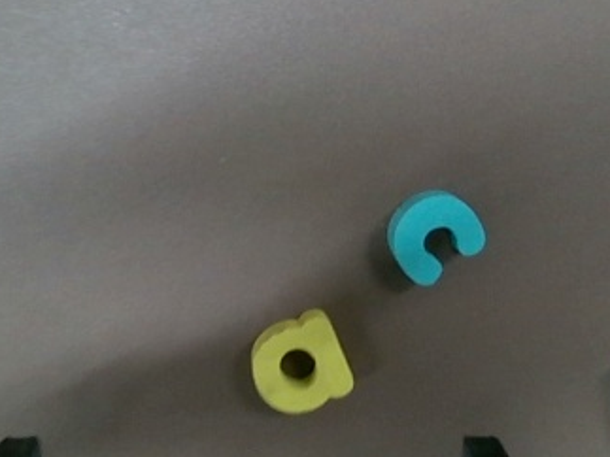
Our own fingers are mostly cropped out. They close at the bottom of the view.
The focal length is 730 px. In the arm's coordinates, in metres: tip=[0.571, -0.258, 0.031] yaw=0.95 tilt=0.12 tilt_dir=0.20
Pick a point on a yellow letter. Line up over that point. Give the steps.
Yellow letter: pixel (299, 363)
Spot straight below the gripper: (249, 377)
Gap right in the picture ≈ 0.013 m
Gap up in the picture ≈ 0.003 m
Picture right, in the arm's axes = (cos(yaw), sin(yaw)) = (cos(0.95), sin(0.95)) = (0.582, 0.813)
Picture up, in the arm's axes = (-sin(yaw), cos(yaw)) = (-0.813, 0.582)
Move = gap right × picture right + gap up × picture up = 0.013 × (0.582, 0.813) + 0.003 × (-0.813, 0.582) = (0.005, 0.012) m
Goal = tip + move = (0.571, -0.258) + (0.005, 0.012) = (0.576, -0.246) m
Distance to move = √(0.005² + 0.012²) = 0.013 m
Lined up to begin with (within 0.02 m)? 0.013 < 0.02, so yes
